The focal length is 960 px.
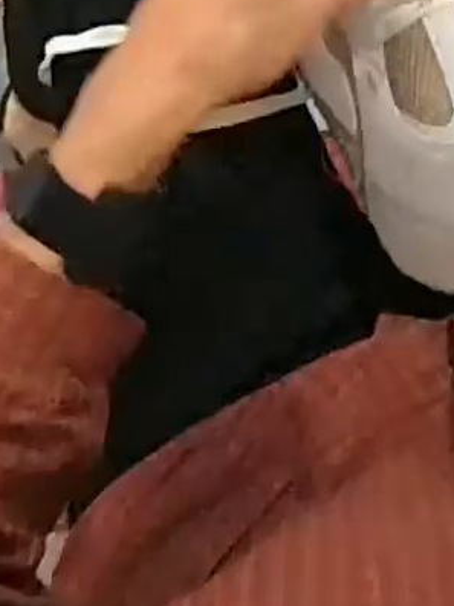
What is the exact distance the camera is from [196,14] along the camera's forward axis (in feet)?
1.045

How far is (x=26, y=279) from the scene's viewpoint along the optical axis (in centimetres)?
33.7

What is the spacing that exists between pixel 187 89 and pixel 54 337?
0.097 metres

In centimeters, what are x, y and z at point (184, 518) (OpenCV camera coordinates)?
(-1.8, 9.2, 43.5)

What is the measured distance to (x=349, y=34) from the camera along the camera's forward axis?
1.358 ft

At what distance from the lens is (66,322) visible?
344mm

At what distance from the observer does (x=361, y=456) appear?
0.387 meters

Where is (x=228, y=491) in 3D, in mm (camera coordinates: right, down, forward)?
(2, 80, 427)

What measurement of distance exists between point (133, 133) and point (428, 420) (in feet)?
0.548

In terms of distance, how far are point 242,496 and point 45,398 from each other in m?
0.118

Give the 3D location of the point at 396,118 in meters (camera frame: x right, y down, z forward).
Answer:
(0.071, -0.078, 0.395)

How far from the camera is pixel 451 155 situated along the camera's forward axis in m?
0.373

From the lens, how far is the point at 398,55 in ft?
1.296

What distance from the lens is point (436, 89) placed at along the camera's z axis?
1.246 ft

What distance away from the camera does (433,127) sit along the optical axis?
0.380 metres
